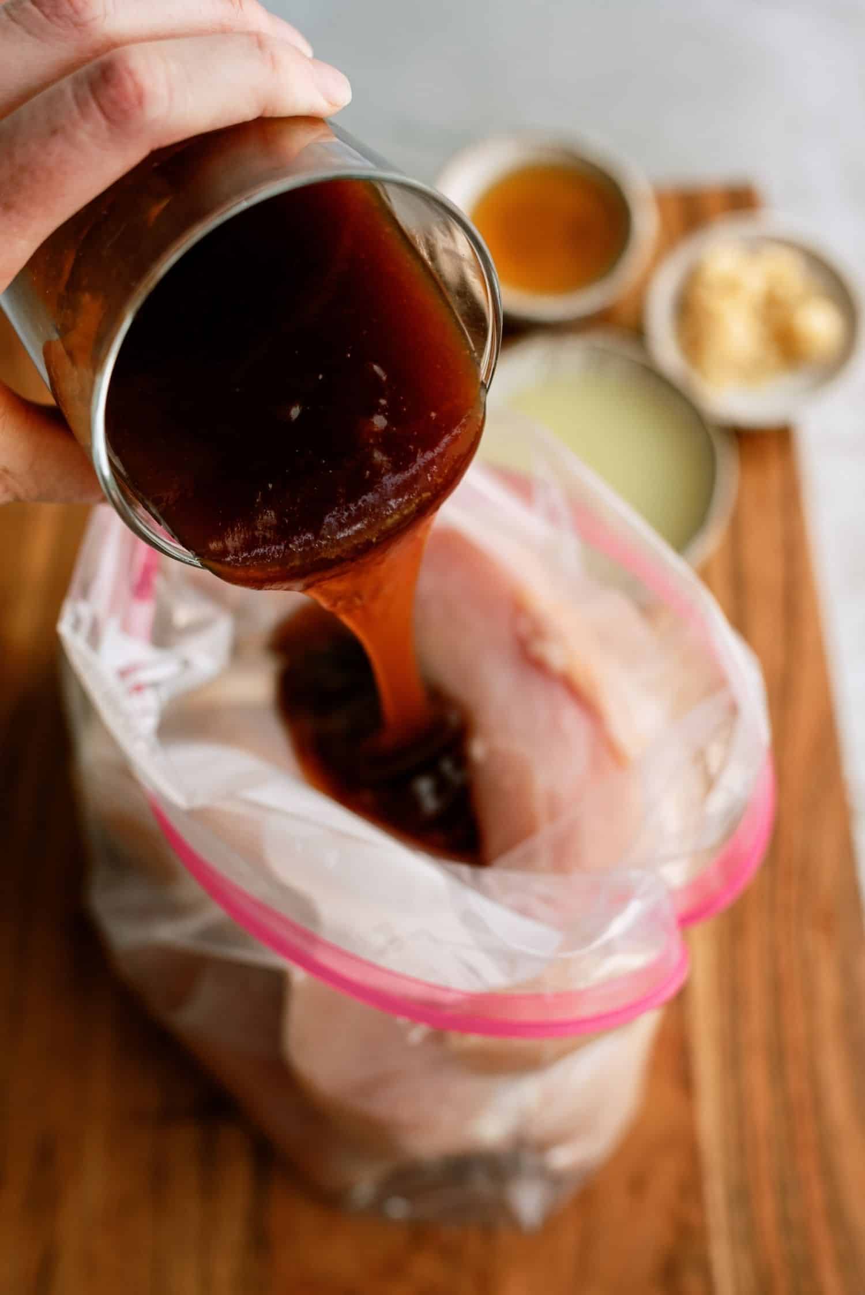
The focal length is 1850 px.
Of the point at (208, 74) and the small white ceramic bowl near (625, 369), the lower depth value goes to the point at (208, 74).
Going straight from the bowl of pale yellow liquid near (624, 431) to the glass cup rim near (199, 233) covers 300 millimeters.
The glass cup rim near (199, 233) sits 330 millimeters from the camera.
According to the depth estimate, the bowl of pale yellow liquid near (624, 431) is 611 millimeters from the camera.
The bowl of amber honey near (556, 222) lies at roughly 651 millimeters from the camera.
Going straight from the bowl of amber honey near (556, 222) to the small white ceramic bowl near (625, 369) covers 73 millimeters.
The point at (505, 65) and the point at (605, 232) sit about 237 millimeters from each other.
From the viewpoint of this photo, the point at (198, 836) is 419 millimeters away.
